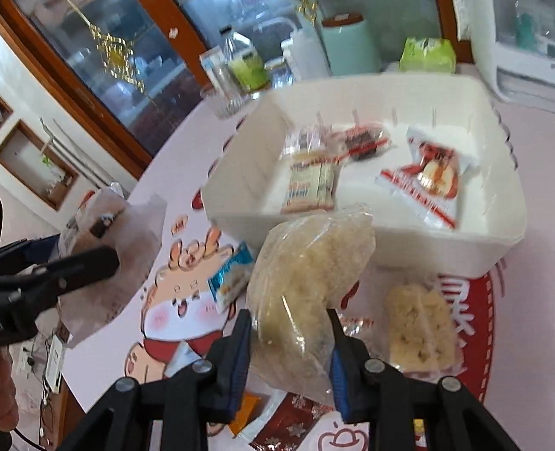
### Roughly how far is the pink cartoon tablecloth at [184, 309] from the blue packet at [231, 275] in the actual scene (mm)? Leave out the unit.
100

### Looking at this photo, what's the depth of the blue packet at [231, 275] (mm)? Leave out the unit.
285

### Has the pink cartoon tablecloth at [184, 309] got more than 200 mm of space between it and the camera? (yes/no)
yes

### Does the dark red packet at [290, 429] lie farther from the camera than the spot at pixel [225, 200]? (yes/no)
no

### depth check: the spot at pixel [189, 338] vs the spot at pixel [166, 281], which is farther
spot at pixel [166, 281]

